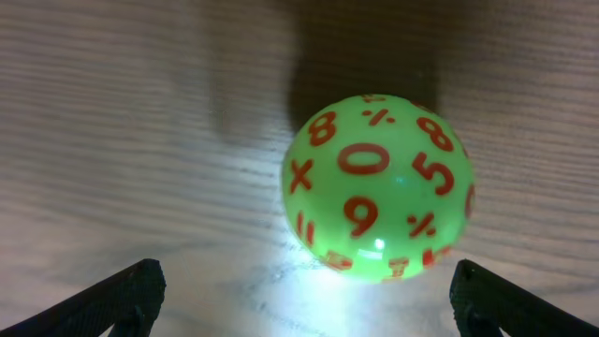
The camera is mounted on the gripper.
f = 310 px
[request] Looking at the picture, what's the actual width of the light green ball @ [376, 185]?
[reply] approx. 2.2 in
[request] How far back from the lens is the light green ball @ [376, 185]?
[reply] approx. 3.1 in
